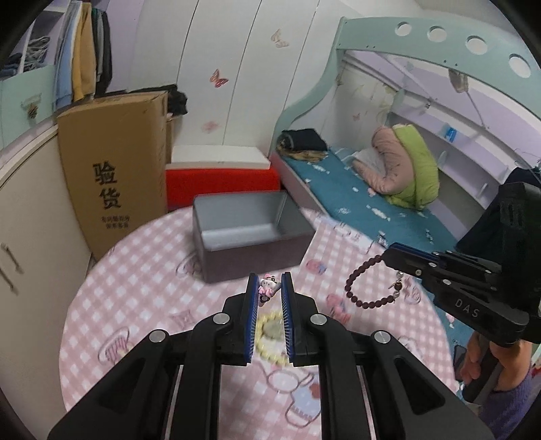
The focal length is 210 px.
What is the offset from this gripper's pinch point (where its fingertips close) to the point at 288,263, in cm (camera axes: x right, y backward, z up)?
(2.4, -15.8, -1.6)

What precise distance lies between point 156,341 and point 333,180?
137.5 centimetres

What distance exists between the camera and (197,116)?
1251 mm

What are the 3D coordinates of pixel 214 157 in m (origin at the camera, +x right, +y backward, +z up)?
(-0.366, -1.264, 0.450)

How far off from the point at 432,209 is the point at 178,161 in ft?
6.68

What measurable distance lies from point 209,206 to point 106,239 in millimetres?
905

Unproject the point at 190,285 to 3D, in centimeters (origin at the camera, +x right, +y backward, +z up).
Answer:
(-10.1, -24.0, -7.2)

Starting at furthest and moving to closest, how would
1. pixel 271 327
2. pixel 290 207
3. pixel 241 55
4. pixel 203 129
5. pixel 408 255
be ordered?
1. pixel 203 129
2. pixel 241 55
3. pixel 290 207
4. pixel 271 327
5. pixel 408 255

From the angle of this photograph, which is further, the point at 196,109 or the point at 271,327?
the point at 196,109

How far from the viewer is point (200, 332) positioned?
6.9 centimetres

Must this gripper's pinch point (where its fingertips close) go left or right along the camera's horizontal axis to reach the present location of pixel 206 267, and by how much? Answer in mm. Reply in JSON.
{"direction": "left", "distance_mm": 72}

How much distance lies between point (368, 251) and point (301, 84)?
57.56 inches

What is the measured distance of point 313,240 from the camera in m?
0.36

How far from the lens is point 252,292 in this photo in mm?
101

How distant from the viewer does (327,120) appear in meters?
1.58

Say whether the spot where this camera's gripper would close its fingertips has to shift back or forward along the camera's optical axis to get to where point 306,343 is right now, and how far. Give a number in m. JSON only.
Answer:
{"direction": "back", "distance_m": 0.061}

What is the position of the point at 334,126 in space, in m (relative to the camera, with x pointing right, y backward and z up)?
(0.552, -1.641, 0.885)

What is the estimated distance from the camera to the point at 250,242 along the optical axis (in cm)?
22.4

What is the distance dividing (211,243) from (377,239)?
34.59 inches

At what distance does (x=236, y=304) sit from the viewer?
0.304ft

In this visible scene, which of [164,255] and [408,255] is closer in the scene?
[408,255]

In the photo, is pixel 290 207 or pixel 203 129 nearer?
pixel 290 207

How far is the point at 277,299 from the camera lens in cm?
25.5

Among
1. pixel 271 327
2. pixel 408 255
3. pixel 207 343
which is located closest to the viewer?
pixel 207 343

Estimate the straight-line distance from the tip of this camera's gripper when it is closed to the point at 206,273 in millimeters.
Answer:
127

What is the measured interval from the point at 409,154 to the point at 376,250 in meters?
1.26

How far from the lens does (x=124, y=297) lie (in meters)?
0.20
